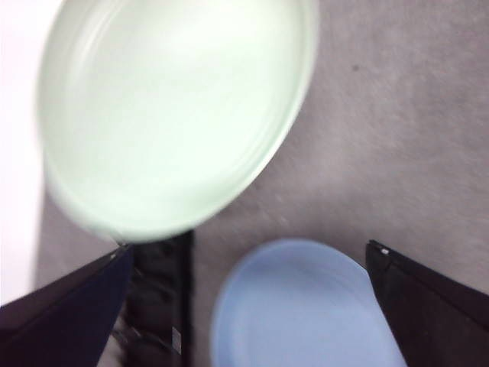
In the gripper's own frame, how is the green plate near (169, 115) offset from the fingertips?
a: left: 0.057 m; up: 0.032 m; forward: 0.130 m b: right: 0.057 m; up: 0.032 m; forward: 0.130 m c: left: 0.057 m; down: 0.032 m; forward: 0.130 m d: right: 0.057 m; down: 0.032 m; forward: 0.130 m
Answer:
a
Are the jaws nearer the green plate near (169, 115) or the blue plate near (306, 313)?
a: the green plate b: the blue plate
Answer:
a
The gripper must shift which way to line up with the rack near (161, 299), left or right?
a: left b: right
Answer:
a
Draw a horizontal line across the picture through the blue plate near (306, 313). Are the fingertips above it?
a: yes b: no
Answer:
a
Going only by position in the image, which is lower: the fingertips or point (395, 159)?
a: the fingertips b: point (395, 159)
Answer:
a
